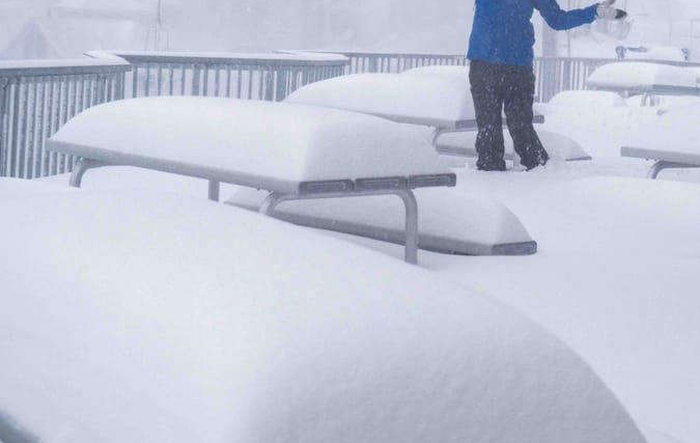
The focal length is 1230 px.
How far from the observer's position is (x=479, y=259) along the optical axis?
196 inches

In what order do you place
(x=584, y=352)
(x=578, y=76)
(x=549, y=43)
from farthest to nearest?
1. (x=549, y=43)
2. (x=578, y=76)
3. (x=584, y=352)

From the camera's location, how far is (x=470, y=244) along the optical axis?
5077 millimetres

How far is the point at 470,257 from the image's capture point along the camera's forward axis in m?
5.00

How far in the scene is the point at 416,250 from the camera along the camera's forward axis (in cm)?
465

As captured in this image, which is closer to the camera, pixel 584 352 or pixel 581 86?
pixel 584 352

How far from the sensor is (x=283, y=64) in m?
11.0

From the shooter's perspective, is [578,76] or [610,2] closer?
[610,2]

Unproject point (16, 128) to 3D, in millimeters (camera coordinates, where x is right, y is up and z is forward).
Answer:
(-2049, 578, 7769)

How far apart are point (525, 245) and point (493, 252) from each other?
0.53 feet

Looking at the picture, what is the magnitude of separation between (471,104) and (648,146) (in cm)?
127

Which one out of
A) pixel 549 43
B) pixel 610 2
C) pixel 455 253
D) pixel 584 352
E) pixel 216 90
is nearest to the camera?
pixel 584 352

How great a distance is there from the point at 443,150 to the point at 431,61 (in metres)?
7.09

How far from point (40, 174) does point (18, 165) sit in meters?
0.34

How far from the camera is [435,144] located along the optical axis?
812 cm

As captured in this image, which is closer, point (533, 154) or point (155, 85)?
point (533, 154)

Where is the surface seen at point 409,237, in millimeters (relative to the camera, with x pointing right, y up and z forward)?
(224, -59, 4662)

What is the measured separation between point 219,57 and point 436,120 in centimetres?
333

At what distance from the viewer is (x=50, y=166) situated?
8204 millimetres

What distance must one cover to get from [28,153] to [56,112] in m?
0.39

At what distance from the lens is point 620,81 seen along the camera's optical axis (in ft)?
51.2

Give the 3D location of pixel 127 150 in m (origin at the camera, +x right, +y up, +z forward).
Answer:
(-0.94, 0.30, 5.33)

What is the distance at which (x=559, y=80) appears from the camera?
18831 millimetres
